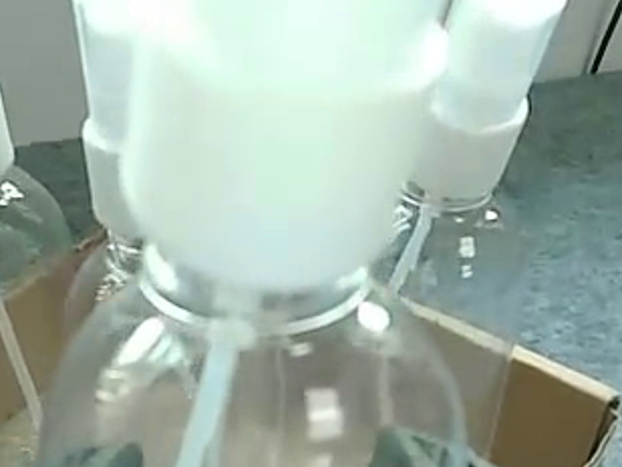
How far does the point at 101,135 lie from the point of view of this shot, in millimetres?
151 millimetres.
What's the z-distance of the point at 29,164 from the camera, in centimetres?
39.6 centimetres.
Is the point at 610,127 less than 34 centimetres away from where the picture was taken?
Nope.
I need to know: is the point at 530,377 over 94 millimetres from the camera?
Yep.
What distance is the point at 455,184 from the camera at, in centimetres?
17.4 centimetres.
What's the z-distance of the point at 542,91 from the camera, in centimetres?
48.4 centimetres.
